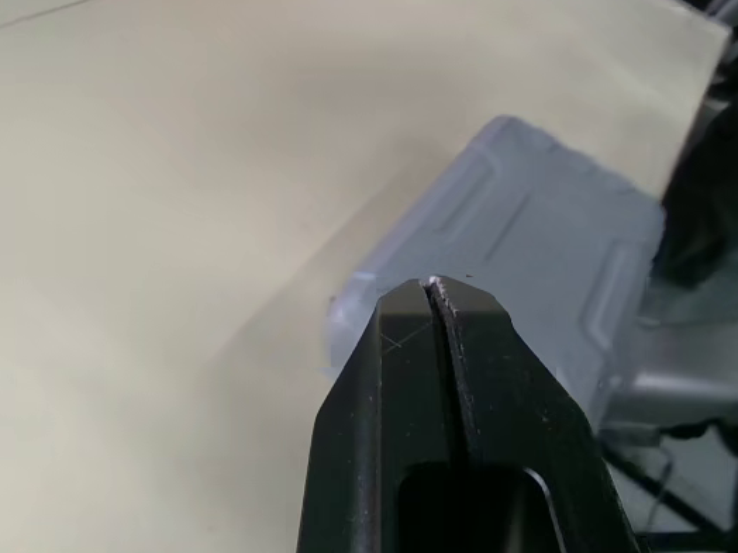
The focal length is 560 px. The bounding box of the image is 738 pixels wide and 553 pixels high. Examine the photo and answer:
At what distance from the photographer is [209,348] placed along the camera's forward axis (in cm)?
23.1

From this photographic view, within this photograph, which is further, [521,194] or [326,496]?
[521,194]

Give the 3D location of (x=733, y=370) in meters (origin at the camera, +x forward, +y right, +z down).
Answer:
(0.447, 0.302, 0.078)

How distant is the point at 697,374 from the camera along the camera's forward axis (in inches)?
18.07

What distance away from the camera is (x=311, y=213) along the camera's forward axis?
283 millimetres

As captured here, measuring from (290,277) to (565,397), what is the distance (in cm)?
20.4

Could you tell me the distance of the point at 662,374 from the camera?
0.473m

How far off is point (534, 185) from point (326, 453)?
0.260 meters

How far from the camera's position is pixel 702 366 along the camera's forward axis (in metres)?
0.461

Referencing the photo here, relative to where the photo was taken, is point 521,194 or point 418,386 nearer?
point 418,386

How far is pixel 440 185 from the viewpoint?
27.0 cm

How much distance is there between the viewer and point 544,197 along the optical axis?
28.8 cm

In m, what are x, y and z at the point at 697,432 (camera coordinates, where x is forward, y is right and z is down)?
(0.489, 0.297, 0.141)

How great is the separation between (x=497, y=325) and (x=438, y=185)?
0.672 feet

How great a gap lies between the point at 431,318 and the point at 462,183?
0.208m

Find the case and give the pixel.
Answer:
(531,246)

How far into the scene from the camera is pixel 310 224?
0.914 feet
